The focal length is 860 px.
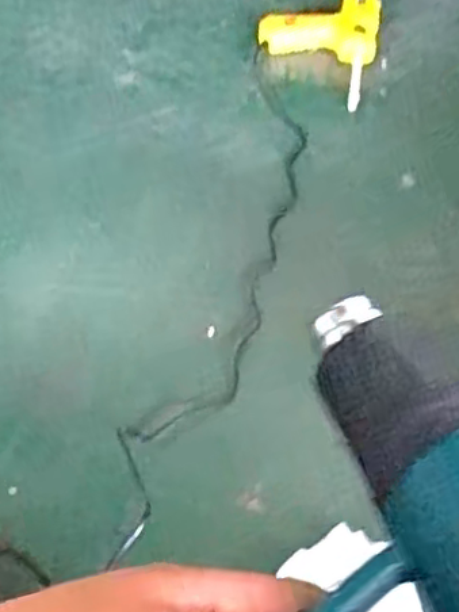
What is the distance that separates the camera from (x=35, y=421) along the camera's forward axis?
0.867 m

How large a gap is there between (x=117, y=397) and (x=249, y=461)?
0.154 m

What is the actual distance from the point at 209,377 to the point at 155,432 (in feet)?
0.281

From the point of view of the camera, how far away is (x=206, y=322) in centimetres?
94.3

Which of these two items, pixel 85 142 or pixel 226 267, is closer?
pixel 226 267

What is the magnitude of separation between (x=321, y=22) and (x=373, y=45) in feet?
0.277

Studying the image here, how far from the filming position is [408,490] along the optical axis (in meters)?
0.296

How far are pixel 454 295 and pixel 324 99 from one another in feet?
1.294

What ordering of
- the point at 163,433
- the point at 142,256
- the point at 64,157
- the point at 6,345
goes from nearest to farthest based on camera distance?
the point at 163,433
the point at 6,345
the point at 142,256
the point at 64,157

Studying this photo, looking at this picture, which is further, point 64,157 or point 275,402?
point 64,157

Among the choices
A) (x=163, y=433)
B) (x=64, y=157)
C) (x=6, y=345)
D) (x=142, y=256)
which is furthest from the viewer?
(x=64, y=157)

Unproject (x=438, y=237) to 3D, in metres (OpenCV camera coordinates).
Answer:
(0.250, -0.080, 1.043)

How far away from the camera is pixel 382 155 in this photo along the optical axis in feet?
3.837

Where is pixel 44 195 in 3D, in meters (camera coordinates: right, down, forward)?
(-0.231, -0.135, 1.104)

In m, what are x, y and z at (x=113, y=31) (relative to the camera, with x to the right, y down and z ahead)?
(-0.171, -0.401, 1.336)

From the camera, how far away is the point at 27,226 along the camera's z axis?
105.4 cm

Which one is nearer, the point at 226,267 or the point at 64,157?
the point at 226,267

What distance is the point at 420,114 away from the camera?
1.217 m

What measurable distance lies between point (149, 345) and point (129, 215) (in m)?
0.215

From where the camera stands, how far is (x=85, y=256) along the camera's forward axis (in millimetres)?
1026

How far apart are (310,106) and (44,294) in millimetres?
490

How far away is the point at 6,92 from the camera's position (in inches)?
48.23

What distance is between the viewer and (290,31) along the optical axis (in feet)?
4.300
